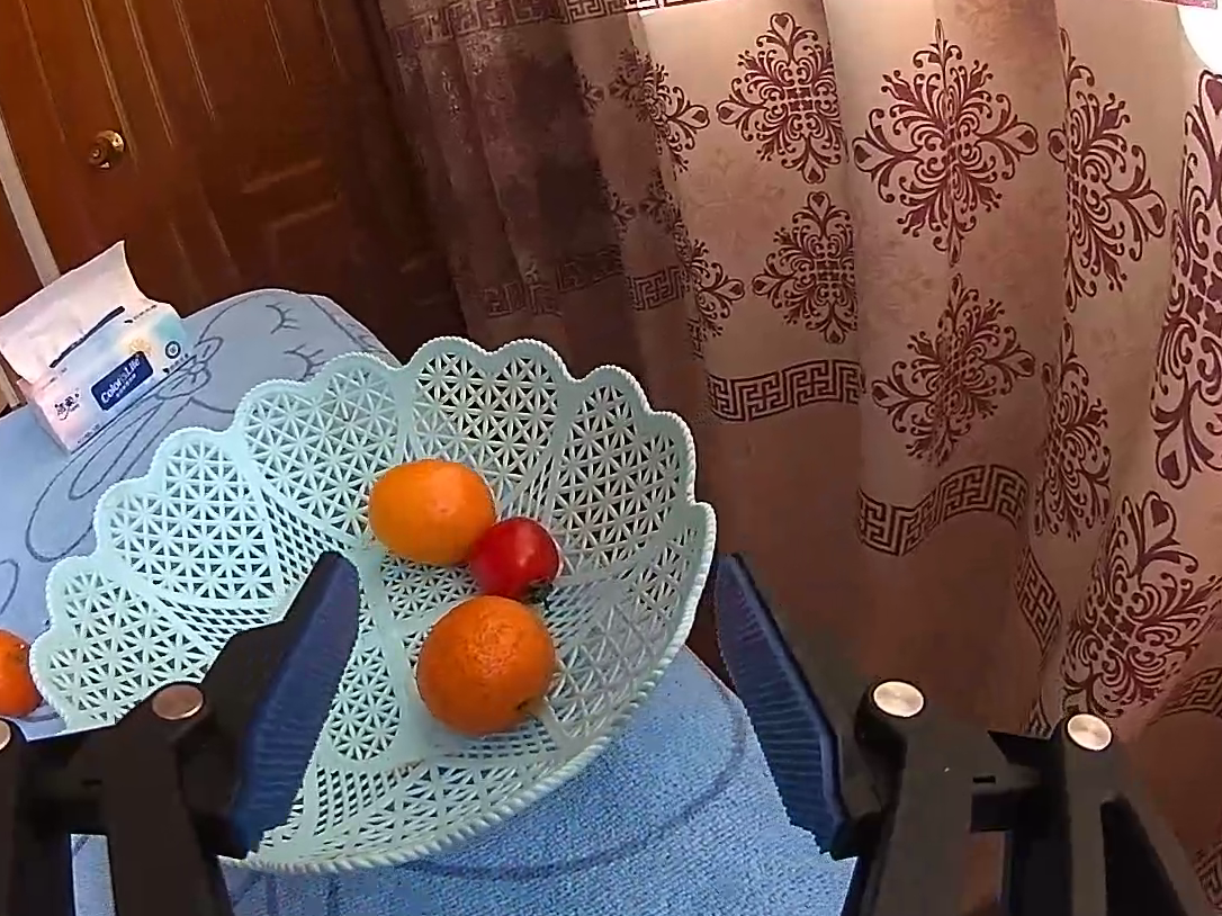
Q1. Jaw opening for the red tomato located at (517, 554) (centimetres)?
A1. 2.8cm.

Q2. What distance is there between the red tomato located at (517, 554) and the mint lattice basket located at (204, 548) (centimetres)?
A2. 12.7cm.

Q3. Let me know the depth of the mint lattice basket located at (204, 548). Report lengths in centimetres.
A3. 24.5cm.

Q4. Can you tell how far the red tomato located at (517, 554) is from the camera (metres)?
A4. 0.217m.

